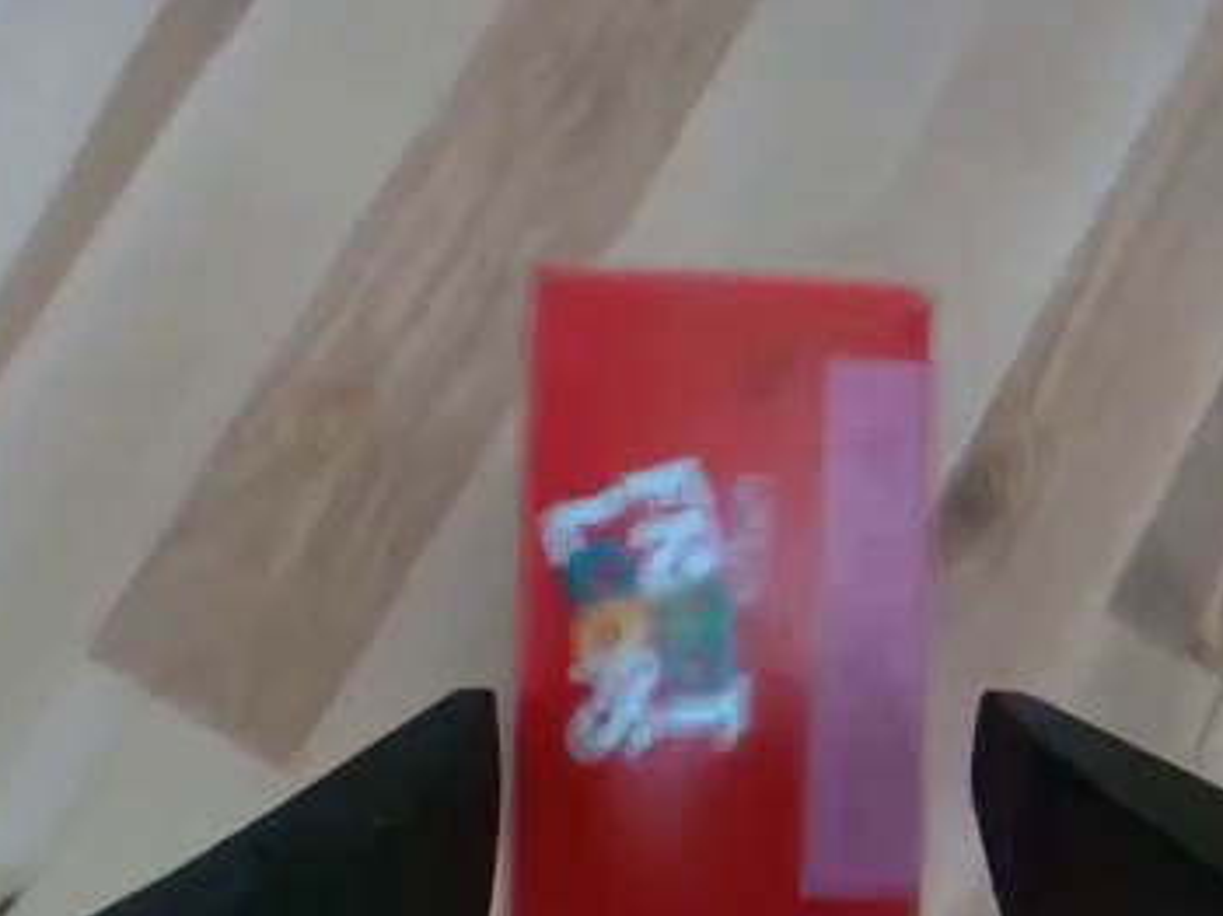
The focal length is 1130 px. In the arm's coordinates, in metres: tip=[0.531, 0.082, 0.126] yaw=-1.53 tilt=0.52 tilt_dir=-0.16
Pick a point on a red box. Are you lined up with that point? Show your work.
Red box: pixel (725, 617)
Spot straight below the gripper: (732, 743)
Offset right in the picture ≈ -0.001 m
Offset up in the picture ≈ 0.013 m
Picture right, in the arm's axes = (cos(yaw), sin(yaw)) = (cos(-1.53), sin(-1.53)) = (0.041, -0.999)
Picture up, in the arm's axes = (-sin(yaw), cos(yaw)) = (0.999, 0.041)
Move = offset right * picture right + offset up * picture up = -0.001 * (0.041, -0.999) + 0.013 * (0.999, 0.041) = (0.013, 0.002) m
Target = tip + move = (0.531, 0.082) + (0.013, 0.002) = (0.544, 0.084) m
Length of the move = sqrt(0.013^2 + 0.002^2) = 0.013 m
Lined up (within 0.02 m)? 0.013 < 0.02, so yes
